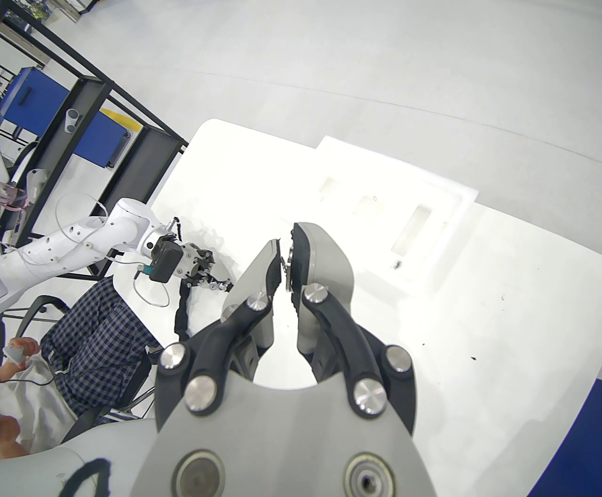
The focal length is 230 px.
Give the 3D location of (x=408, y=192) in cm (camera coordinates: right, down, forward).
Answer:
(20.6, -8.3, 39.9)

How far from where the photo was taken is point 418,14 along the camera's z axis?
1.26 m

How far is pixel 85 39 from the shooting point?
3.26 m

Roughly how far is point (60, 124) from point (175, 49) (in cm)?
190.1

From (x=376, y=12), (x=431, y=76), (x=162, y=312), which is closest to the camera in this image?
(x=162, y=312)

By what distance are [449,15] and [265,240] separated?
1792 mm

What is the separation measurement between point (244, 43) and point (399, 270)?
2206 millimetres

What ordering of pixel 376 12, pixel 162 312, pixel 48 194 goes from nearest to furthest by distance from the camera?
pixel 162 312 < pixel 48 194 < pixel 376 12

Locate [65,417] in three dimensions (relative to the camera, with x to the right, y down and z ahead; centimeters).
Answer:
(-71.4, 55.7, 61.6)

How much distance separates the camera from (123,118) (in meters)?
2.00

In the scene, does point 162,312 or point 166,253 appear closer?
point 166,253

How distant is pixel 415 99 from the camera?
44.42 inches

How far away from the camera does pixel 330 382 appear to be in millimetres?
62

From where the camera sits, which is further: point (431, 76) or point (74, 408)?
point (431, 76)

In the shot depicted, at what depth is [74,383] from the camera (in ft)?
2.10

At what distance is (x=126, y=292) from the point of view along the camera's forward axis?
627 millimetres

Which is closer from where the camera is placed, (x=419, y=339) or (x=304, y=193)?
(x=419, y=339)

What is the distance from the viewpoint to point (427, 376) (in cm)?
34.8

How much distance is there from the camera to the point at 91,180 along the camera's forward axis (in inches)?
81.24

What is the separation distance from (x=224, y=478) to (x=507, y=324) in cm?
45.7

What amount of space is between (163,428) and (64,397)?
1028 millimetres

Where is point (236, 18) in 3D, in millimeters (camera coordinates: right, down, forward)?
(-517, -1981, 1889)

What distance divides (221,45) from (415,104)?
5.743ft
